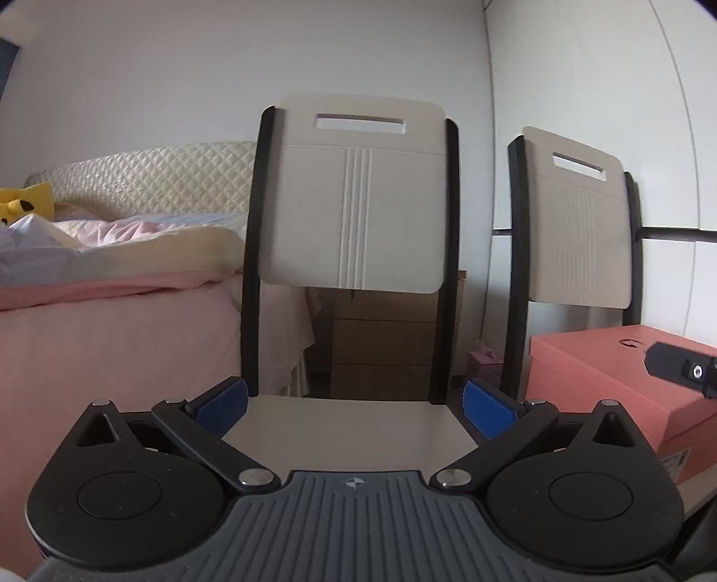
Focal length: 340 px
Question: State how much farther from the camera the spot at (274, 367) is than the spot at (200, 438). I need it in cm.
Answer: 65.0 cm

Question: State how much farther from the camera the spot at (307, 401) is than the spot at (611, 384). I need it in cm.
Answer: 20.1 cm

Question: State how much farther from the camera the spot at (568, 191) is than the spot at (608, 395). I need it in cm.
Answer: 20.4 cm

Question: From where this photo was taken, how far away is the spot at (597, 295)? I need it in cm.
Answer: 54.1 cm

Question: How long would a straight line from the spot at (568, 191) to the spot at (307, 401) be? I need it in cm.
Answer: 62.0 cm

